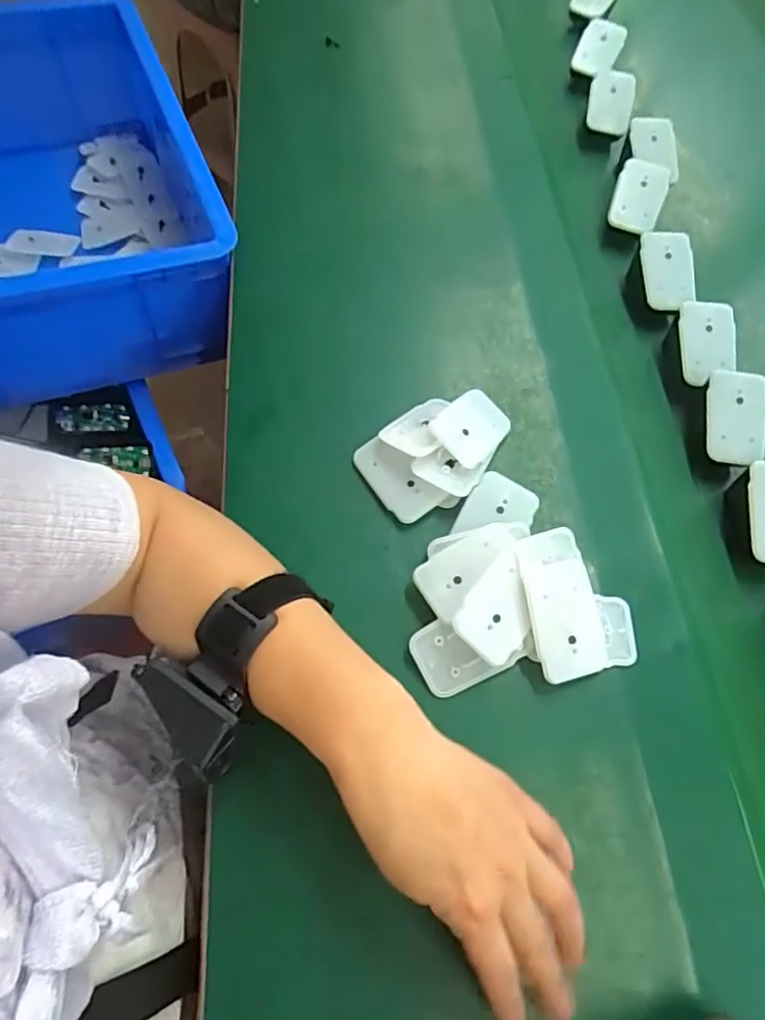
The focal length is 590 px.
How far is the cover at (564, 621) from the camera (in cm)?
35.6
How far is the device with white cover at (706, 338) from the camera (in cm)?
46.1
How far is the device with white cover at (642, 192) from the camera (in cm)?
53.3
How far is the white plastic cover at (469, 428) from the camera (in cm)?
42.7
